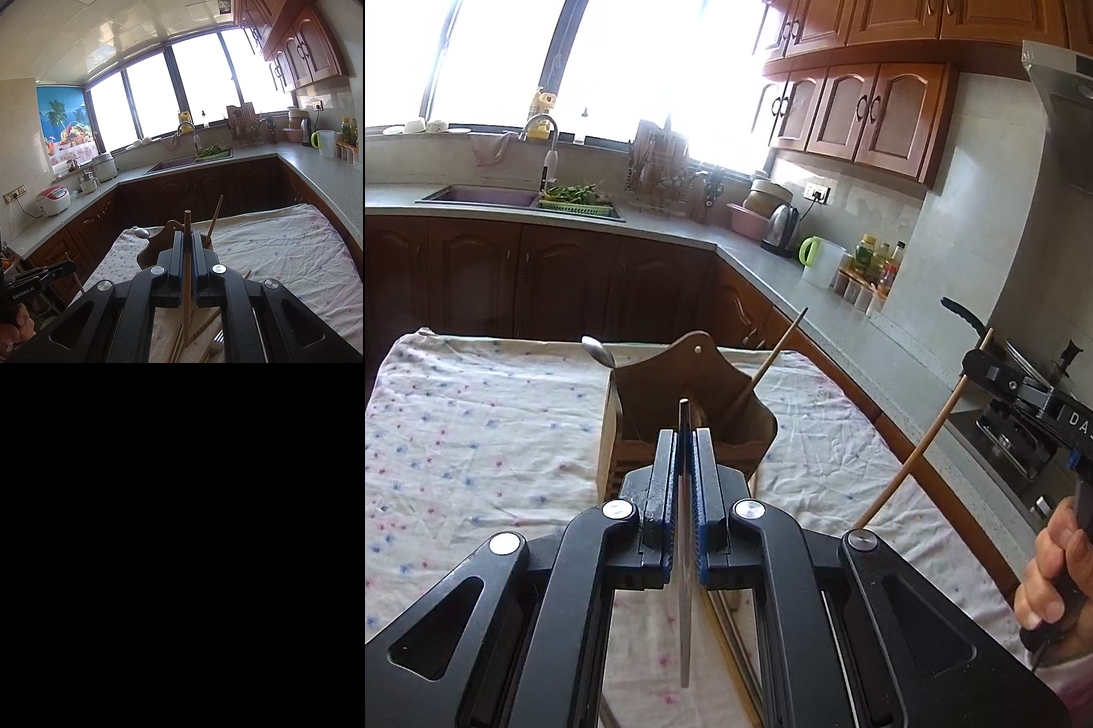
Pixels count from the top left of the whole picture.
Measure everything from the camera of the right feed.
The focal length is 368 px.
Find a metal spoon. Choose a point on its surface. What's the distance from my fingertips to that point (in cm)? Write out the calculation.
Where the fingertips would meet: pixel (679, 441), depth ≈ 13.1 cm
Metal spoon: pixel (600, 352), depth ≈ 30.1 cm
Forward = object depth - fingertip depth = 30.1 - 13.1 = 17.0 cm
Right of the fingertips ≈ -6.6 cm
Down from the fingertips ≈ -3.0 cm
Total distance = √(forward² + right² + down²) = √(17.0² + (-6.6)² + (-3.0)²) = 18.5 cm
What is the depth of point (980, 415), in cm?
62.6
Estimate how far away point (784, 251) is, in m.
1.495
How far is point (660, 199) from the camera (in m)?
1.575
